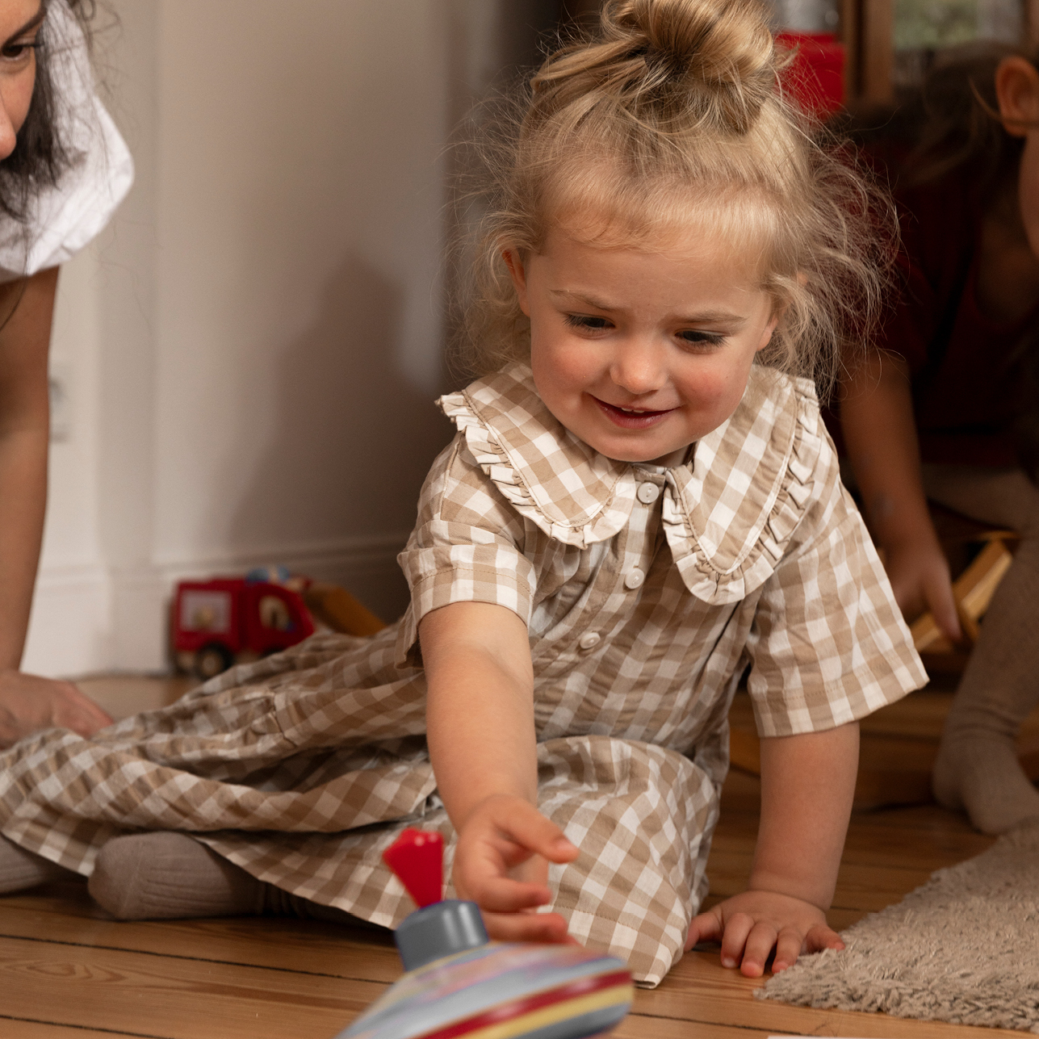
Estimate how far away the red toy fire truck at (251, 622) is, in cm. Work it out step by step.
Edges: (170, 628), (314, 628)
True size: about 15.8 cm
Size in pixels = 314 - 170 = 144 px
Focal length: about 1500 px
Distance = focal length * true size / size in pixels = 1500 * 15.8 / 144 = 164.6 cm
